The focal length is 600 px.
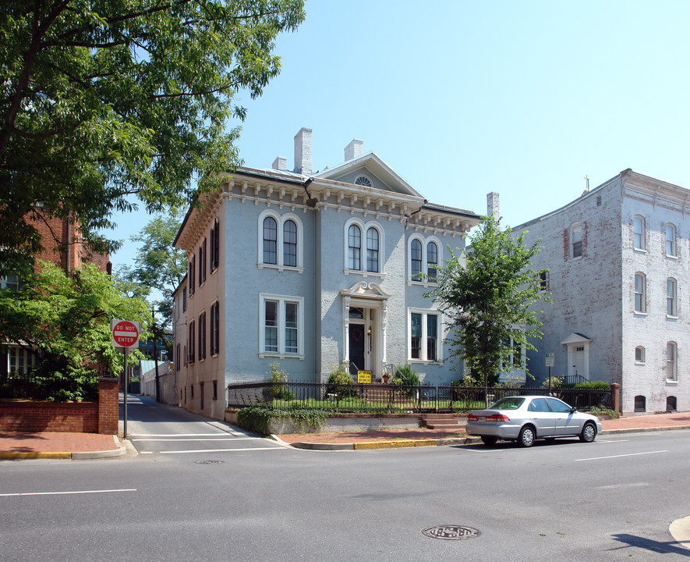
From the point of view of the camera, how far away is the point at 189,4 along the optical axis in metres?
13.3

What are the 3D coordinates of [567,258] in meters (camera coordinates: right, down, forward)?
(12.34, -1.23, 33.22)

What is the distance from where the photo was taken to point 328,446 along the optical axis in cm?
1571

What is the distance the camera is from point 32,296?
16859 mm

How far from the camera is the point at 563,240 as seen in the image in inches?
1328

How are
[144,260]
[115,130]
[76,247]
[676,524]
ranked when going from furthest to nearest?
1. [144,260]
2. [76,247]
3. [115,130]
4. [676,524]

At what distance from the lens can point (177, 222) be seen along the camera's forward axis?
2042 inches

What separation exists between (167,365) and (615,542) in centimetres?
4386

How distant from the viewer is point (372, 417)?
64.5 feet

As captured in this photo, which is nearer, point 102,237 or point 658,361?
point 102,237

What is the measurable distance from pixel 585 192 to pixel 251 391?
2394 cm

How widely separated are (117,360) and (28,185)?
5.77m

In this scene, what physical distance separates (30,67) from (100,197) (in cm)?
294

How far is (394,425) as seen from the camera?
2008 centimetres

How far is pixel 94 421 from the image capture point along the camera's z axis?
52.7ft

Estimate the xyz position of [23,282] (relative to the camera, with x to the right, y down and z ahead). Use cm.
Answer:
(-1033, 6, 1927)

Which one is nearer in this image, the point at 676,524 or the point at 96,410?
the point at 676,524

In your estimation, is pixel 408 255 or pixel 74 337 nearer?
pixel 74 337

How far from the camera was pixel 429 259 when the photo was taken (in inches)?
1099

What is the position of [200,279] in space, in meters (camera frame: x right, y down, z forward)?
(-7.04, -0.06, 29.31)

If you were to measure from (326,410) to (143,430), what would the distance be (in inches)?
239

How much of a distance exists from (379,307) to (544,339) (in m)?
13.7

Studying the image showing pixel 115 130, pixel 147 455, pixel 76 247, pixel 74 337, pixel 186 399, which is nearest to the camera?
pixel 115 130
